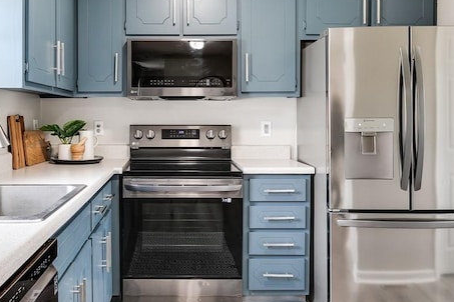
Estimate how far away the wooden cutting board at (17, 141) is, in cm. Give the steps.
Edge pixels: (14, 114), (19, 168)
Real span ≈ 32.2 cm
Span in the image = √((19 - 14)² + (168 - 114)²) = 54 px
Focal length ≈ 420 px
Depth = focal length · real span / span in the image = 420 · 32.2 / 54 = 250.4 cm
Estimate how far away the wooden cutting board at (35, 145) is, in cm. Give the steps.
Edge pixels: (34, 130), (36, 164)
Real span ≈ 22.0 cm
Span in the image = √((36 - 34)² + (164 - 130)²) = 34 px
Depth = focal length · real span / span in the image = 420 · 22.0 / 34 = 271.8 cm
